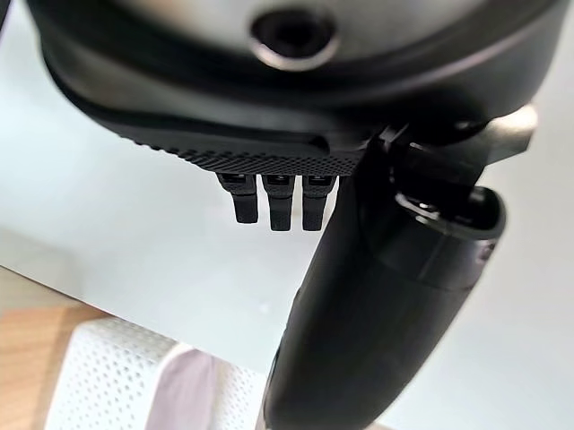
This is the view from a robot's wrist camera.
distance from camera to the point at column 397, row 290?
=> Estimated at 66 mm.
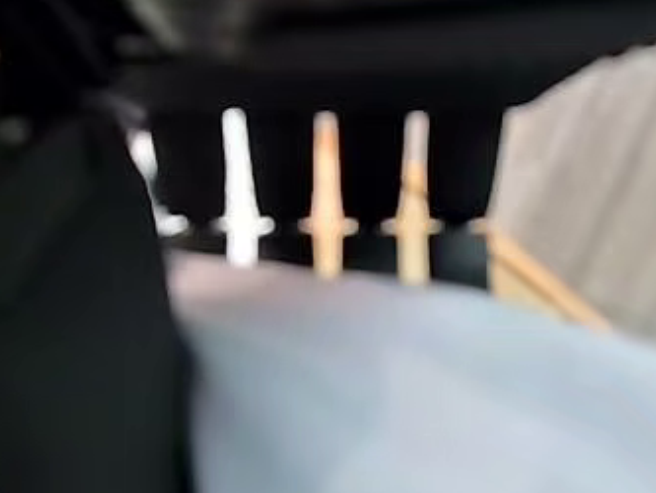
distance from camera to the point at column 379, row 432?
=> Estimated at 86 mm.
